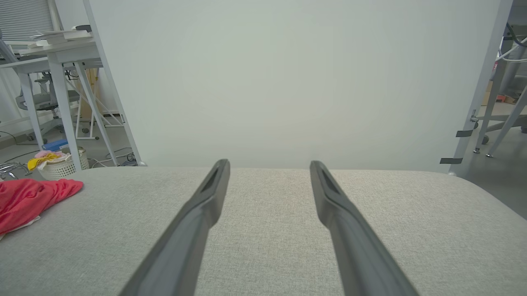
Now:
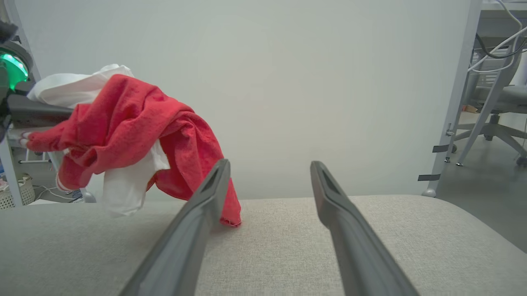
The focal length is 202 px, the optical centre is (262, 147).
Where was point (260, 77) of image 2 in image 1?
[296, 64]
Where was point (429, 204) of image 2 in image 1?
[444, 178]
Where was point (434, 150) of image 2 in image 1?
[457, 135]
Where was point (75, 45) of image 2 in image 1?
[138, 35]
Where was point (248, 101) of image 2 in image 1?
[284, 85]
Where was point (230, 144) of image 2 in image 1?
[266, 123]
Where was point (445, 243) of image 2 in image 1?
[451, 204]
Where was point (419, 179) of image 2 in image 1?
[441, 162]
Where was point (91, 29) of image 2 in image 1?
[153, 21]
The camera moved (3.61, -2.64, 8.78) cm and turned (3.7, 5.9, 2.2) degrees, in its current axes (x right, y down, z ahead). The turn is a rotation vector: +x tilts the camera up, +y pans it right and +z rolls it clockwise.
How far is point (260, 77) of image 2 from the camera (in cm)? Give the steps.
Same point in image 1: (296, 64)
Lens distortion: small
Without the rotation = (296, 64) rotated by (-3.7, -5.9, -2.2) degrees = (272, 79)
Disparity in x = 272 - 260 = 12 px
Pixels from centre = 272 - 262 = 10 px
Depth = (focal length * move right - pixels from centre * move ahead) / disparity = (202 * 3.61 - 10 * 8.78) / 12 = (729.22 - 87.8) / 12 = 641.42 / 12 = 53.5 cm
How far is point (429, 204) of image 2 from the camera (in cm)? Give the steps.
Same point in image 1: (444, 178)
Lens distortion: small
Without the rotation = (444, 178) rotated by (-3.7, -5.9, -2.2) degrees = (412, 182)
Disparity in y = 182 - 204 = -22 px
Pixels from centre = 182 - 147 = 35 px
Depth = (focal length * move down - pixels from centre * move ahead) / disparity = (202 * (-2.64) - 35 * 8.78) / (-22) = (-533.28 - 307.3) / (-22) = -840.58 / (-22) = 38.2 cm
